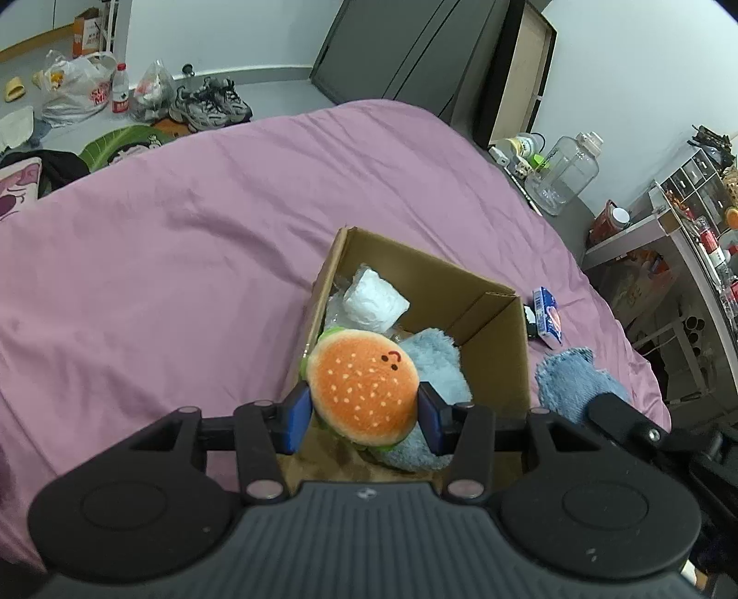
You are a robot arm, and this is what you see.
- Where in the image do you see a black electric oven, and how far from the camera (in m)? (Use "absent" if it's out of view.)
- absent
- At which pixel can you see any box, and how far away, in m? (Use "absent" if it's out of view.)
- [488, 295], 0.261 meters
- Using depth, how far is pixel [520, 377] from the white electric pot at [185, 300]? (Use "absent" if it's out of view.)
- absent
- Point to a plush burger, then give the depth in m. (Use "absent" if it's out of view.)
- [364, 384], 0.130 meters
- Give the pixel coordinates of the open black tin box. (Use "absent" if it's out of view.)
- absent
